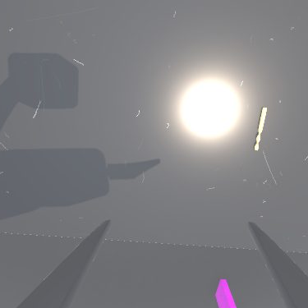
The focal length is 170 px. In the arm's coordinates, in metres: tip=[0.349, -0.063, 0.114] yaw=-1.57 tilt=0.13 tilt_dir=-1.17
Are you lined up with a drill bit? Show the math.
Drill bit: pixel (260, 127)
Going straight down, the gripper lands at: (167, 155)
Error right in the image ≈ 0.130 m
Error up in the image ≈ 0.038 m
Image right, in the arm's axes = (cos(yaw), sin(yaw)) = (cos(-1.57), sin(-1.57)) = (0.001, -1.000)
Image up, in the arm's axes = (-sin(yaw), cos(yaw)) = (1.000, 0.001)
Move = error right * image right + error up * image up = 0.130 * (0.001, -1.000) + 0.038 * (1.000, 0.001) = (0.038, -0.130) m
Target = tip + move = (0.349, -0.063) + (0.038, -0.130) = (0.387, -0.193) m
Distance to move = sqrt(0.038^2 + (-0.130)^2) = 0.135 m
Lined up (within 0.02 m)? 0.135 >= 0.02, so no
